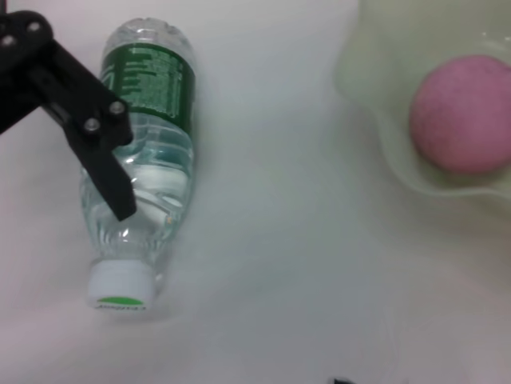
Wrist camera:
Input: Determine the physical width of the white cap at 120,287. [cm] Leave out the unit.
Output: 3.1
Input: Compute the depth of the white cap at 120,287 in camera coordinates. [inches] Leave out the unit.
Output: 8.8
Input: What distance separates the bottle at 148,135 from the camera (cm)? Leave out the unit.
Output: 25.4
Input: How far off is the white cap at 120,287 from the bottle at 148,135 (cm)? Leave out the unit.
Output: 8.0
